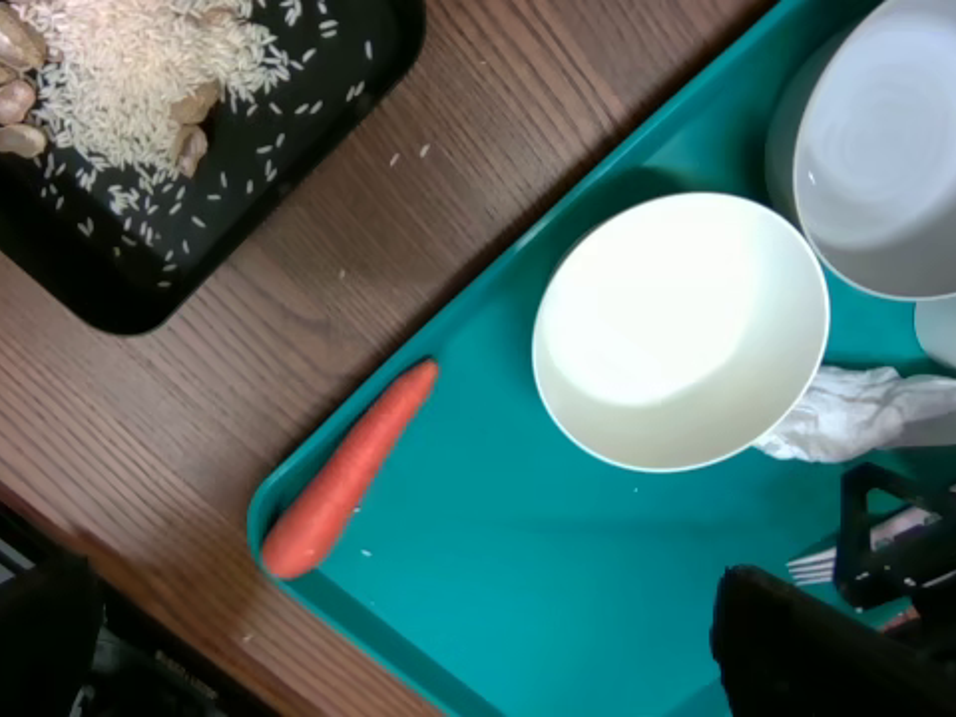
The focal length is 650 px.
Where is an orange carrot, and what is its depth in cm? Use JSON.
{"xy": [307, 530], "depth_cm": 31.5}
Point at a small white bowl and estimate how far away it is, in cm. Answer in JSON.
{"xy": [682, 319], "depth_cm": 30.0}
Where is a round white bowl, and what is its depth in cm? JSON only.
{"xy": [917, 160], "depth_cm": 27.7}
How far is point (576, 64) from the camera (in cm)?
27.0
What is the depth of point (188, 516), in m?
0.35
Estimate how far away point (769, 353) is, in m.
0.28
